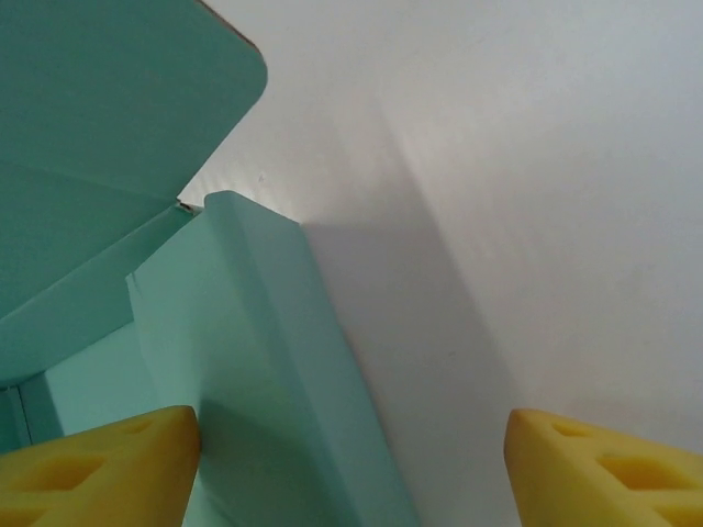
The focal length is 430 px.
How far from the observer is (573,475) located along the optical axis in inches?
2.67

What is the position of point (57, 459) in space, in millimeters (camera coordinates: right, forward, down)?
(-48, 69, 32)

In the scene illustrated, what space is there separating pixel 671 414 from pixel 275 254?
9.2 cm

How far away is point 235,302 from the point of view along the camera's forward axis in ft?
0.28

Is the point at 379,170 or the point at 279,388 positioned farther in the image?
the point at 379,170

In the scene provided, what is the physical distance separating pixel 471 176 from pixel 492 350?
42mm

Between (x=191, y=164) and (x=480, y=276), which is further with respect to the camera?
(x=480, y=276)

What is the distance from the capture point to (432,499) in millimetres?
109

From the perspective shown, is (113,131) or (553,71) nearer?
(113,131)

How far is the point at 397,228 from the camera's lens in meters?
0.11

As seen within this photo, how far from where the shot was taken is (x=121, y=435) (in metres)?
0.08

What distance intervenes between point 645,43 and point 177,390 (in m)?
0.13

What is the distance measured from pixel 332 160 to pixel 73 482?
90mm

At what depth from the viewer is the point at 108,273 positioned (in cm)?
10.7

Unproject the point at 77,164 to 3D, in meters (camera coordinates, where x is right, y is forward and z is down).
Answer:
(-0.045, 0.069, -0.016)

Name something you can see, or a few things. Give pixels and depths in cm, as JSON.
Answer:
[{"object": "box wall", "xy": [264, 362], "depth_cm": 8.4}]

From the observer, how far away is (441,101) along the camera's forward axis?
106 millimetres

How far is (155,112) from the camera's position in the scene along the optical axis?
2.62 inches
